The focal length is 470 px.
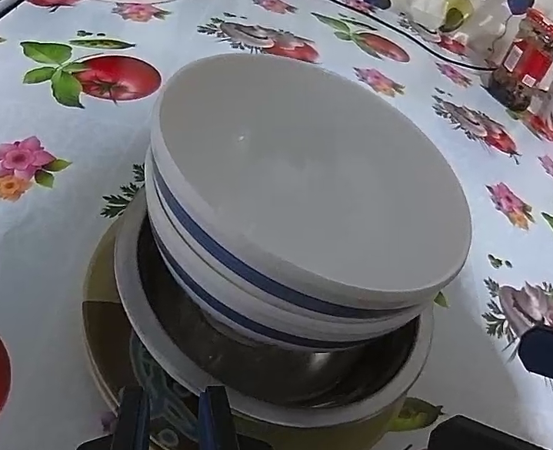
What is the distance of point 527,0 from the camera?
1.837 ft

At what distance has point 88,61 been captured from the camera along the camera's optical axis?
0.34m

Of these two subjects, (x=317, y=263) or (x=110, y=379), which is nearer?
(x=317, y=263)

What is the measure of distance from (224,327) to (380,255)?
0.05 meters

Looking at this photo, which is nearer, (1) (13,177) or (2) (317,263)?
(2) (317,263)

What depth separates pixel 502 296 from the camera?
30.9 cm

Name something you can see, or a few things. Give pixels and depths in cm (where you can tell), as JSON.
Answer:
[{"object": "plain white bowl", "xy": [308, 196]}, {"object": "jar", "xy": [531, 58], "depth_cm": 52.0}, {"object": "white-rimmed steel bowl", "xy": [288, 366], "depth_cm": 16.0}, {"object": "blue-striped white bowl", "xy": [211, 258], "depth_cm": 11.8}]

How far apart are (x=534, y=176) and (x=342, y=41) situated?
0.26 metres

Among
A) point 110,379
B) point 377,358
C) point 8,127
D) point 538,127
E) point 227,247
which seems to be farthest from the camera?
point 538,127

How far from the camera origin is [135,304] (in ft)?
0.48

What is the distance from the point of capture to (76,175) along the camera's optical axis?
0.844ft

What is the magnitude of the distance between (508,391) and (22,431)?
268 millimetres

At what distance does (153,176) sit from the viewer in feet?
0.43

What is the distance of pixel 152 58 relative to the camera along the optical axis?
36.6cm

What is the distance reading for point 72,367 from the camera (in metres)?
0.18

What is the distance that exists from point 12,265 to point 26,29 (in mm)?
263

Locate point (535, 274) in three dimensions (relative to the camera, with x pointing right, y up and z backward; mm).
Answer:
(213, -32, -342)

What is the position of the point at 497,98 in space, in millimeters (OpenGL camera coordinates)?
(305, 174, -579)
